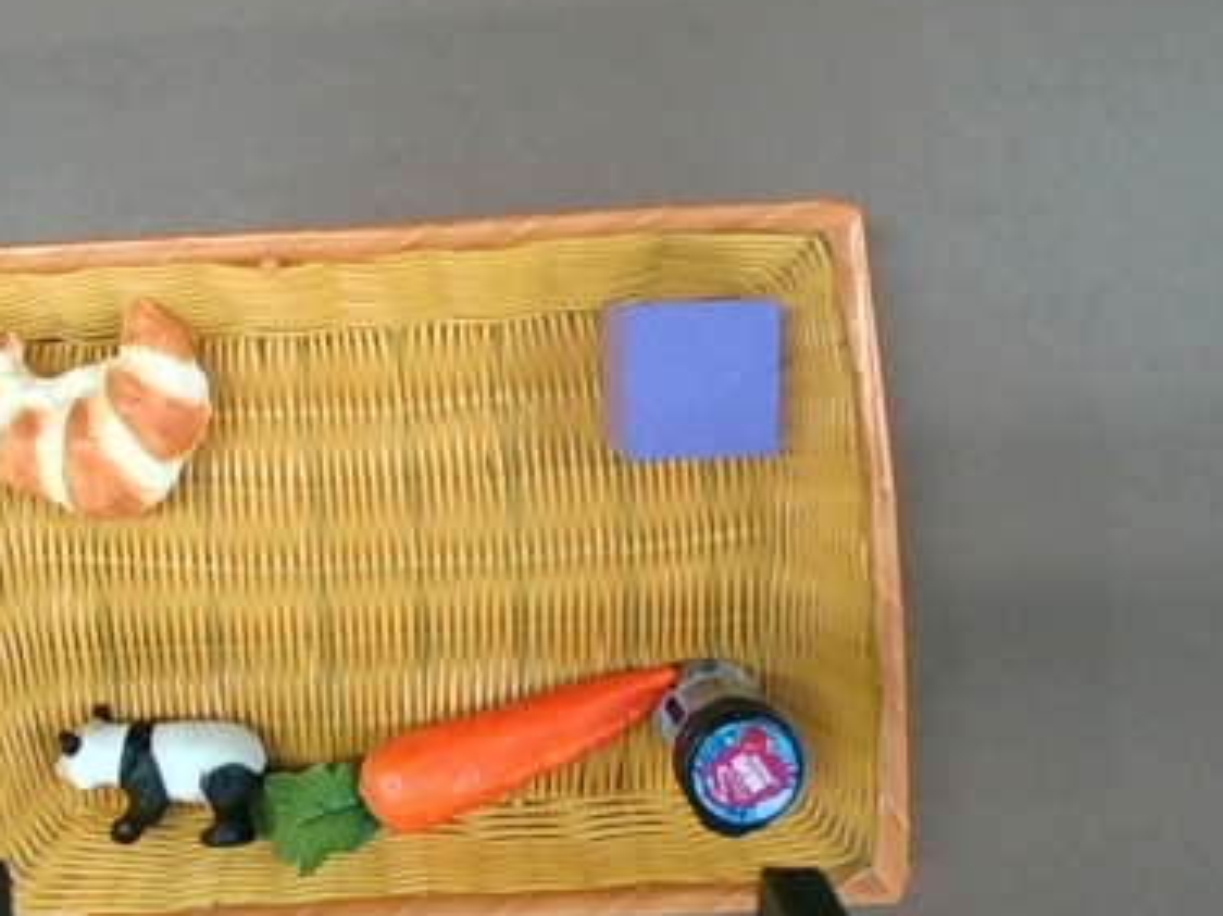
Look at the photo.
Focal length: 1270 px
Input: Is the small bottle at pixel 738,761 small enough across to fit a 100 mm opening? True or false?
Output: True
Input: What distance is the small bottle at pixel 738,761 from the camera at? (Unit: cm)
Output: It's roughly 48.0 cm from the lens.
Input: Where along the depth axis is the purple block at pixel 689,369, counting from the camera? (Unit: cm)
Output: Around 48.9 cm.
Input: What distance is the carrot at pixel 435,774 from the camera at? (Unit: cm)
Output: I'd estimate 53.5 cm.
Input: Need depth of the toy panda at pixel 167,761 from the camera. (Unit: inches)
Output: Around 21.1 in.
